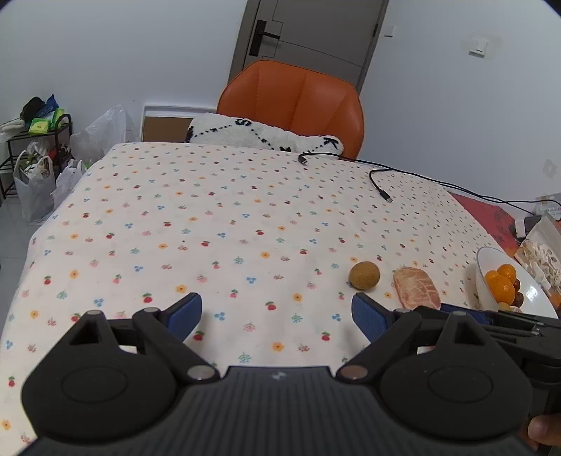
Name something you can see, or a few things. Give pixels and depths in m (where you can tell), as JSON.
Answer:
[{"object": "rack", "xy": [57, 142]}, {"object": "segment", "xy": [416, 288], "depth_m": 0.212}, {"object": "brown fruit", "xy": [364, 275], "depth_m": 0.213}, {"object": "orange chair", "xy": [291, 105], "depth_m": 0.805}]

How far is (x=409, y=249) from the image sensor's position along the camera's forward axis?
29.3cm

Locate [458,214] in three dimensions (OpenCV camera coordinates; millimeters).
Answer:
(380, -43, 458)

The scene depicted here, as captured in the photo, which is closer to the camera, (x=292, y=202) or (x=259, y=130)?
(x=292, y=202)

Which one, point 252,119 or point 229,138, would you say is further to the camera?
point 252,119

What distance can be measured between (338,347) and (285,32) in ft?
5.37

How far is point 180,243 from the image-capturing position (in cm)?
21.2

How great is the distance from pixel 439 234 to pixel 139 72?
1.61m

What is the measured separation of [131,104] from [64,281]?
153.8cm

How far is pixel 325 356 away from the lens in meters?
0.16

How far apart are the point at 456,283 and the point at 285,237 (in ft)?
0.73

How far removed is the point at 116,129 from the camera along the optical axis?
1099 millimetres

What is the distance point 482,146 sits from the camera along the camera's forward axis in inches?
31.38

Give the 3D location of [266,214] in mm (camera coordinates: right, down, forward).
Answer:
(-13, -22, 279)

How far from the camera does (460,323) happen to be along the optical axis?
7.9 centimetres

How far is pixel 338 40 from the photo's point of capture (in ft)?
4.24

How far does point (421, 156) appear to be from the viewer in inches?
44.66

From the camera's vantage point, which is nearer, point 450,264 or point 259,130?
point 450,264
